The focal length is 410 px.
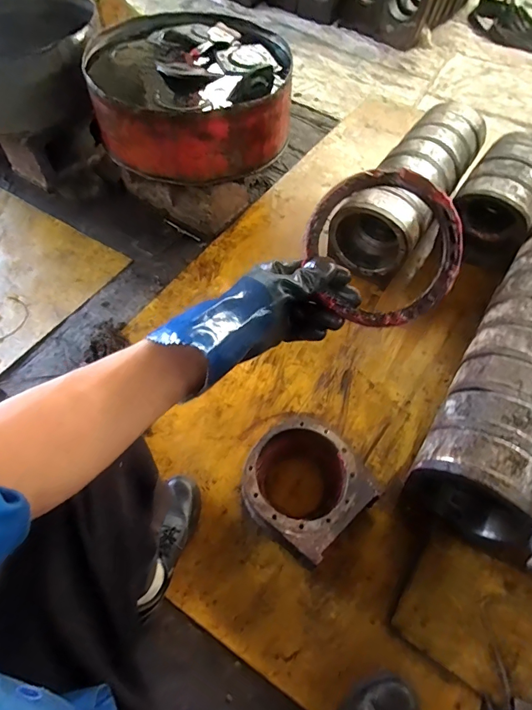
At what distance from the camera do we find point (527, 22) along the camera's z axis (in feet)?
6.737

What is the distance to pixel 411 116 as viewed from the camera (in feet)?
5.376

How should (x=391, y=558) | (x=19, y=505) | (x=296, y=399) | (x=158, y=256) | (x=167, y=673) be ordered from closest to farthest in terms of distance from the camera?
(x=19, y=505) → (x=167, y=673) → (x=391, y=558) → (x=296, y=399) → (x=158, y=256)

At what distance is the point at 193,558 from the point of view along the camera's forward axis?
77.9 centimetres

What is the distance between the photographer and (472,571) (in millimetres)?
798

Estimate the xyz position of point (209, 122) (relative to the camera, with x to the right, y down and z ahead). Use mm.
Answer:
(-130, -538, 939)

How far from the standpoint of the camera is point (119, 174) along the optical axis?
1.269 meters

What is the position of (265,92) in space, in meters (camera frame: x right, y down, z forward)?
(-0.001, -0.667, 1.034)

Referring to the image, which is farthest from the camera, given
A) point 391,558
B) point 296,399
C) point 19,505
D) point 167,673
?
point 296,399

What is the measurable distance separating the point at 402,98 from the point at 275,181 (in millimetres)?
796

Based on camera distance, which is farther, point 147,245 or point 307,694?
point 147,245

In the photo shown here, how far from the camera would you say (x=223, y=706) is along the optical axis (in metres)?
0.661

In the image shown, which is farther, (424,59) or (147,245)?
(424,59)

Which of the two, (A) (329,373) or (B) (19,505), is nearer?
(B) (19,505)

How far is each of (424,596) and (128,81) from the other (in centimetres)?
131.0

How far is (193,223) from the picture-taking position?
4.014ft

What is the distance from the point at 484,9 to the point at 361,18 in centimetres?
67.8

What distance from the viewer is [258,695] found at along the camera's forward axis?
0.681 meters

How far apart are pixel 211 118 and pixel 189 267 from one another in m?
0.378

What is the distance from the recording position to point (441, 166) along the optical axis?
3.649ft

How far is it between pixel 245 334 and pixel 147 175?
92.5cm

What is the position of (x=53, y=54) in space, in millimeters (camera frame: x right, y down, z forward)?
(-545, -769, 1039)

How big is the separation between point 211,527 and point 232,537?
0.045 meters
